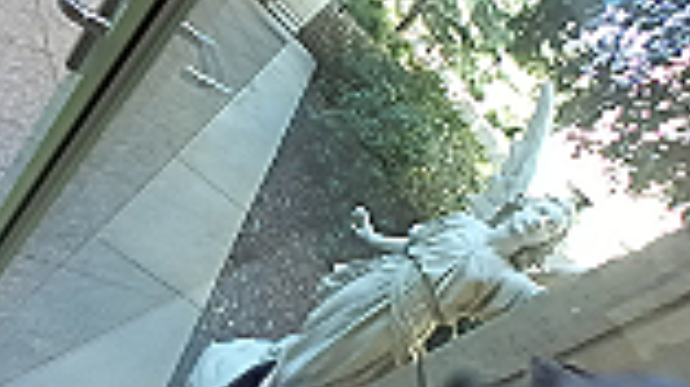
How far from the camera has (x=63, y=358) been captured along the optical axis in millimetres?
1113

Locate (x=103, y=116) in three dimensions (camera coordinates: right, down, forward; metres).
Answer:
(-0.370, -0.118, 0.612)

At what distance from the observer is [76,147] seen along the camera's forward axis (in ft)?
2.139

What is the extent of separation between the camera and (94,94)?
57.5 cm

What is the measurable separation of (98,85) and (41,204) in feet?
1.212

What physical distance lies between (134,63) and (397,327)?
2.786 ft

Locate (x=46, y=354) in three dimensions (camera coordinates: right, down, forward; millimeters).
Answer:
(-808, 435, 1087)

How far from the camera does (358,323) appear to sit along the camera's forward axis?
1048 millimetres

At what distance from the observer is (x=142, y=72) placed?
1.875ft

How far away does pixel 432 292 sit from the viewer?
40.35 inches

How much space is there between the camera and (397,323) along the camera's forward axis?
1049mm

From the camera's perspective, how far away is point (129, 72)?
0.558 m

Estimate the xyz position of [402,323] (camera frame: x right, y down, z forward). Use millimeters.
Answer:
(151, 343, 1051)

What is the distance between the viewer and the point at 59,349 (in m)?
1.096

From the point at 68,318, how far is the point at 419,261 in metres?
0.926
